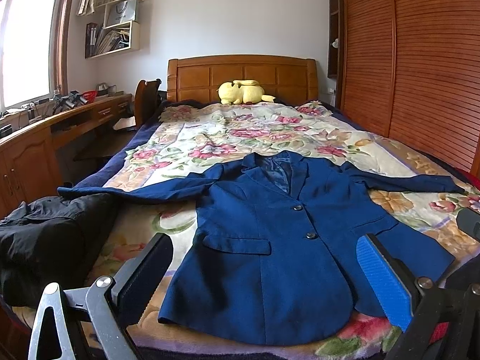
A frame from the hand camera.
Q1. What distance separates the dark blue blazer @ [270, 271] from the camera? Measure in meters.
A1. The camera is 0.328 m from the dark blue blazer @ [270, 271].

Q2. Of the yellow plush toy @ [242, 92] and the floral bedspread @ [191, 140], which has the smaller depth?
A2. It looks like the floral bedspread is nearer.

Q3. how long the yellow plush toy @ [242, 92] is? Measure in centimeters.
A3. I'd say 36.5 cm.

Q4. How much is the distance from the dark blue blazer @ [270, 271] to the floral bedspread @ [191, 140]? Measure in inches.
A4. Looks like 34.5 in.

